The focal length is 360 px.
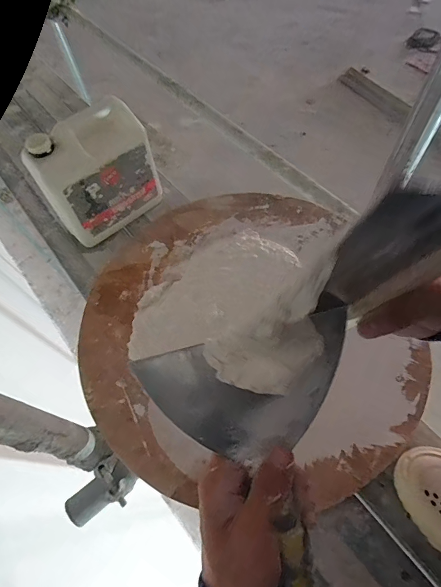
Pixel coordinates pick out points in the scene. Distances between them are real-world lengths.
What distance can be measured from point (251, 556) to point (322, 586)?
0.344 meters

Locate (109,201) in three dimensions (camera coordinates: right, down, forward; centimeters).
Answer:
(-21.4, -17.8, 68.6)

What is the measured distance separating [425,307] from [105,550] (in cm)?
87.9

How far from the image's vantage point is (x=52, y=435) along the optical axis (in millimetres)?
446

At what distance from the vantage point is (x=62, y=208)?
2.164 ft

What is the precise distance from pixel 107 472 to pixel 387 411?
1.463ft

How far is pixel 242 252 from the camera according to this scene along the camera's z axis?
659 mm

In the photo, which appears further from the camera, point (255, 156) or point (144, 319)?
point (255, 156)

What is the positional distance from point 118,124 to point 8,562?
0.813 metres

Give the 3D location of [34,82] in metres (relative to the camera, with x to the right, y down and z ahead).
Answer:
(-0.549, -0.623, 1.051)

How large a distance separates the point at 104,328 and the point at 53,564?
1.614 feet

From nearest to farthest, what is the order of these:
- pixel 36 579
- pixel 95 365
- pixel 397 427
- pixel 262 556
pixel 262 556 < pixel 397 427 < pixel 95 365 < pixel 36 579

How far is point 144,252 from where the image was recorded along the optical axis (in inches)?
28.09

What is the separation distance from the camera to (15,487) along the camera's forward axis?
74.6cm

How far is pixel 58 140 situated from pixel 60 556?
80.2 cm

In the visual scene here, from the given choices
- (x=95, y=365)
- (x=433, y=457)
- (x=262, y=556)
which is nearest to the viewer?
(x=262, y=556)

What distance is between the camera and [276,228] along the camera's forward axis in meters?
0.711

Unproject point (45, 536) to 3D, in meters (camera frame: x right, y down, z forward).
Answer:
(-0.358, 0.498, 0.726)

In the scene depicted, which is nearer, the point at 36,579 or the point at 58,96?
the point at 36,579

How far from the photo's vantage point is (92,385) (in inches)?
22.88

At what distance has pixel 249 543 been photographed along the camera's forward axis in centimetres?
21.7

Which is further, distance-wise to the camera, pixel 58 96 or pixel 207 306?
pixel 58 96

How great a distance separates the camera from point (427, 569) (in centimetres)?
45.8
